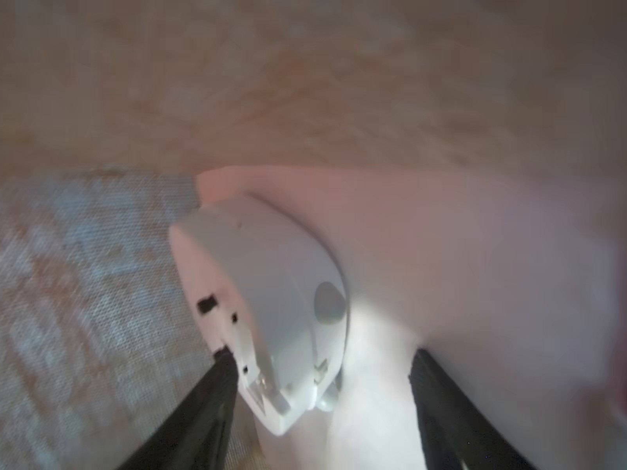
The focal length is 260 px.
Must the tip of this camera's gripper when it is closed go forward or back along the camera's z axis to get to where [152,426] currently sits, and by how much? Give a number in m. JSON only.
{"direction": "forward", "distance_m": 0.181}

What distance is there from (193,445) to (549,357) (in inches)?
3.75

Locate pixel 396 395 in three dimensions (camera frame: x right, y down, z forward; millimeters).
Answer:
(36, 64, 114)

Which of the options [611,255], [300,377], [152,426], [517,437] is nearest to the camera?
[611,255]

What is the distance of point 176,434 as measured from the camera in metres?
0.064

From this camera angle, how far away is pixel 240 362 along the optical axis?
0.112 metres

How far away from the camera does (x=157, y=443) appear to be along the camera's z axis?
6.2 cm

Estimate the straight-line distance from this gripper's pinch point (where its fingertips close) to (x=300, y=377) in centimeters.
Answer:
1.2

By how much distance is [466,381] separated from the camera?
0.292 ft

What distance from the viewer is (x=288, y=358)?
0.099 metres

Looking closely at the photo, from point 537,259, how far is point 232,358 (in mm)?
97

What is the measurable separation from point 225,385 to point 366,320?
0.200ft

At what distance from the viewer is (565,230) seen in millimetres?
62

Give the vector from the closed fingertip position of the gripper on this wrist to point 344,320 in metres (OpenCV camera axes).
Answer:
(0.013, -0.013, 0.023)

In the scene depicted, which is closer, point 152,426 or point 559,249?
point 559,249

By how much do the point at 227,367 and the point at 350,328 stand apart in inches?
2.32

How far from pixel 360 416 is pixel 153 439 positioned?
0.104m

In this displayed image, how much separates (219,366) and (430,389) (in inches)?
2.64

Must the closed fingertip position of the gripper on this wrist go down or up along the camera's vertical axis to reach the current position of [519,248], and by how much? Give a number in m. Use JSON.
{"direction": "up", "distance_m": 0.045}

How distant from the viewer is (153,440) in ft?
0.206

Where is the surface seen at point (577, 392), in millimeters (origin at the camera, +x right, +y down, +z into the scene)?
(67, 37, 67)

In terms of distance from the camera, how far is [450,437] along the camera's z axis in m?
0.071

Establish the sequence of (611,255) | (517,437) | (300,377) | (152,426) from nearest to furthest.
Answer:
(611,255) → (517,437) → (300,377) → (152,426)

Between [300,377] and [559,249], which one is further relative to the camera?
[300,377]

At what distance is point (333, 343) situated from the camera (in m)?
0.116

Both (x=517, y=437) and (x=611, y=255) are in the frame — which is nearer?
(x=611, y=255)

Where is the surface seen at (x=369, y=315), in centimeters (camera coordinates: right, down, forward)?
(2.4, 3.2, 11.5)
